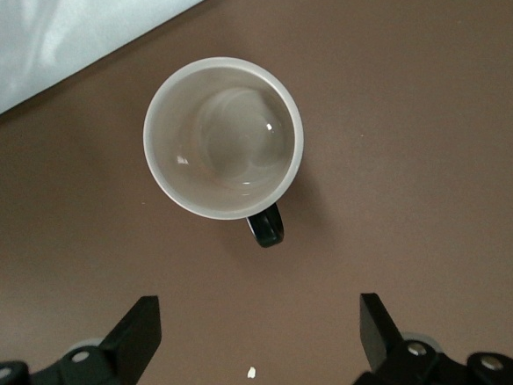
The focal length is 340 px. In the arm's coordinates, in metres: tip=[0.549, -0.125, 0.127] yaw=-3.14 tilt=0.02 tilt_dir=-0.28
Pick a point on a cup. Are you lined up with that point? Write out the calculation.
Cup: at (223, 139)
Spot straight below the gripper: (268, 251)
Offset right in the picture ≈ -0.041 m
Offset up in the picture ≈ 0.076 m
Picture right, in the arm's axes = (cos(yaw), sin(yaw)) = (cos(-3.14), sin(-3.14)) = (-1.000, -0.002)
Picture up, in the arm's axes = (-sin(yaw), cos(yaw)) = (0.002, -1.000)
Move = offset right × picture right + offset up × picture up = -0.041 × (-1.000, -0.002) + 0.076 × (0.002, -1.000) = (0.041, -0.076) m
Target = tip + move = (0.549, -0.125) + (0.041, -0.076) = (0.590, -0.201) m
Length of the move = √(0.041² + (-0.076)²) = 0.086 m
Lined up (within 0.02 m)? 0.086 ≥ 0.02, so no
